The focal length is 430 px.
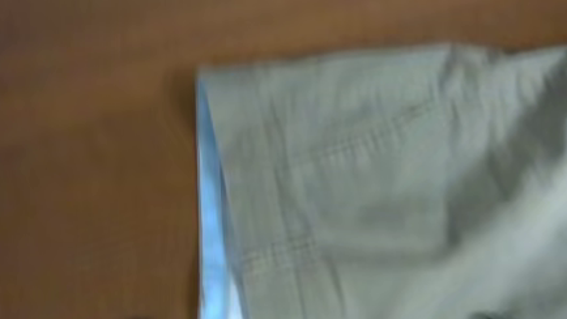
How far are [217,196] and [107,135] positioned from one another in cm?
9.1

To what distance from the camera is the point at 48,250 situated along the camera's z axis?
0.29 m

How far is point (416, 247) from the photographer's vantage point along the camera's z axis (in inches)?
12.80

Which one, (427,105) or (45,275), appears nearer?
(45,275)

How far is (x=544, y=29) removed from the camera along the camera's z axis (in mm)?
406

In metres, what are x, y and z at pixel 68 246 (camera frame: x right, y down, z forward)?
(-0.145, 0.059, 0.296)

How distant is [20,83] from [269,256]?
0.721 feet

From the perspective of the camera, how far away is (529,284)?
1.075 feet

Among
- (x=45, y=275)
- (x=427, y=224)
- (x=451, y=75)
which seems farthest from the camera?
(x=451, y=75)

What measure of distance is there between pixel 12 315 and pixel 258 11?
286 millimetres

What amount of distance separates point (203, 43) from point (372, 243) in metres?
0.21

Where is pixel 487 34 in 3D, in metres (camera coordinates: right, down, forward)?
(0.195, -0.119, 0.394)

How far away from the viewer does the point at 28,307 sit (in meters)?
0.28

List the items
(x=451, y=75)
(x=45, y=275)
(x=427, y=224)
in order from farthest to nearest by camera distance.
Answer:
(x=451, y=75) → (x=427, y=224) → (x=45, y=275)

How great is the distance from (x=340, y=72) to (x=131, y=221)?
20.2 centimetres

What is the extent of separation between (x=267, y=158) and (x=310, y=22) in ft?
0.42

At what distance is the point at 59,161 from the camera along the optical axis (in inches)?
12.28

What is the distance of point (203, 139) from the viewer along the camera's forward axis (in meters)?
0.33

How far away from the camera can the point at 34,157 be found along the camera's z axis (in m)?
0.31

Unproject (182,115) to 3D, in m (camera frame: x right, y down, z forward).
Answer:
(-0.076, -0.033, 0.333)

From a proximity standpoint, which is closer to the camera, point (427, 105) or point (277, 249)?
point (277, 249)

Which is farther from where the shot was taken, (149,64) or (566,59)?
(566,59)

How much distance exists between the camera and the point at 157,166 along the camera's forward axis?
0.32 meters
